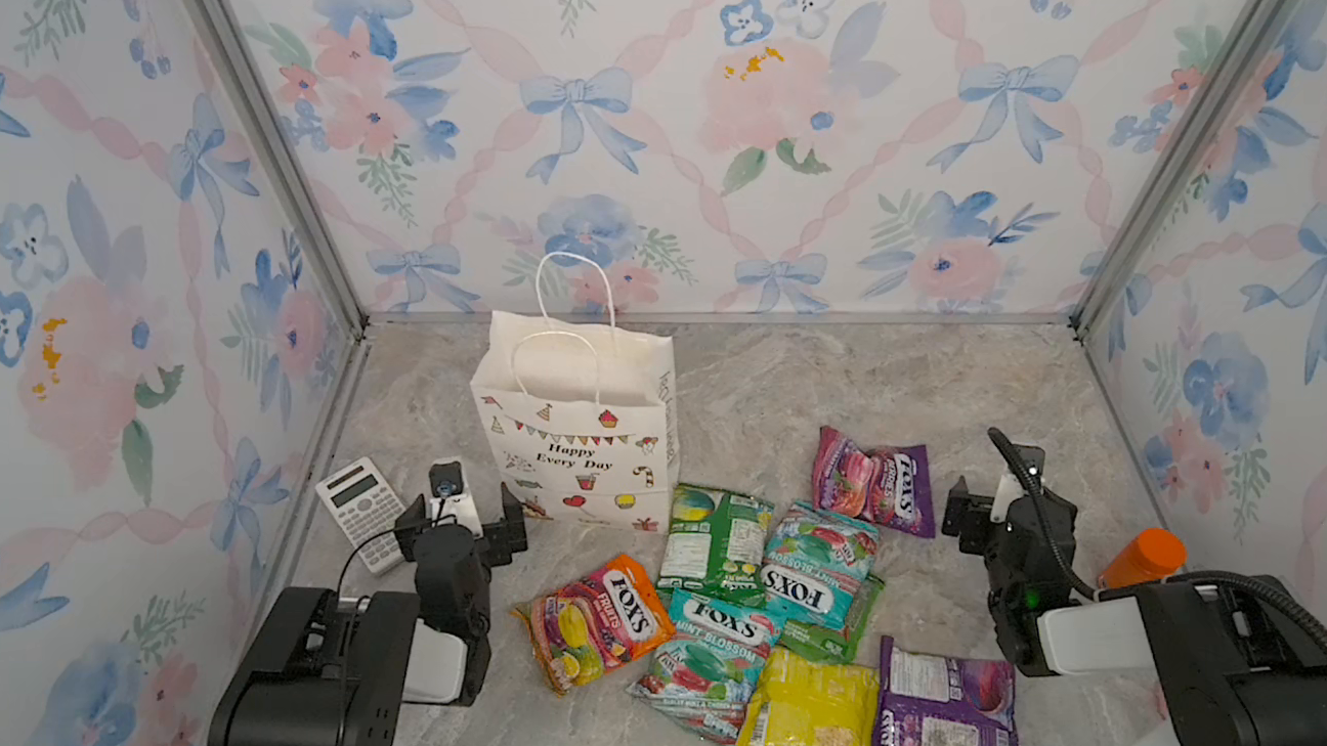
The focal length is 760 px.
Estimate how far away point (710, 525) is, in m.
0.951
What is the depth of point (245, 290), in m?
0.973
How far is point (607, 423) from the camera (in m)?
0.798
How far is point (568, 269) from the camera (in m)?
1.206
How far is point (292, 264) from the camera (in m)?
1.097
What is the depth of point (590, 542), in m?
0.980
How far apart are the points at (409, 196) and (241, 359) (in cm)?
32.1
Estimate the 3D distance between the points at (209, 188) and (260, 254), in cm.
12.5
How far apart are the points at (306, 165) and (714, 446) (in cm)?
68.1
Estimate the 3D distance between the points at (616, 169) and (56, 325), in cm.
66.0
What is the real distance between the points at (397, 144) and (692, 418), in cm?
55.2
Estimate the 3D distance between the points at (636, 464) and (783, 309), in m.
0.514
